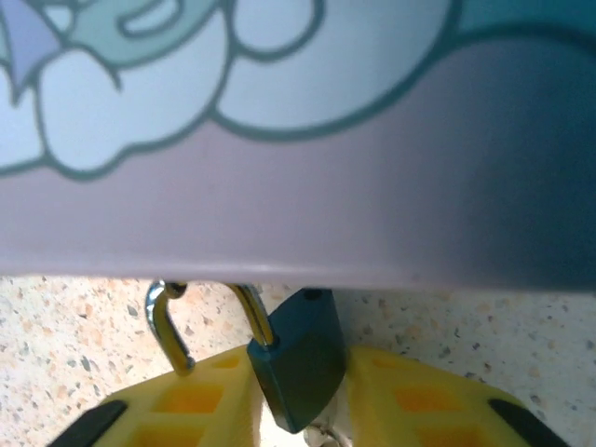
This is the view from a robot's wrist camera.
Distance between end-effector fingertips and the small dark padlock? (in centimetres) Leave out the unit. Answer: 1.3
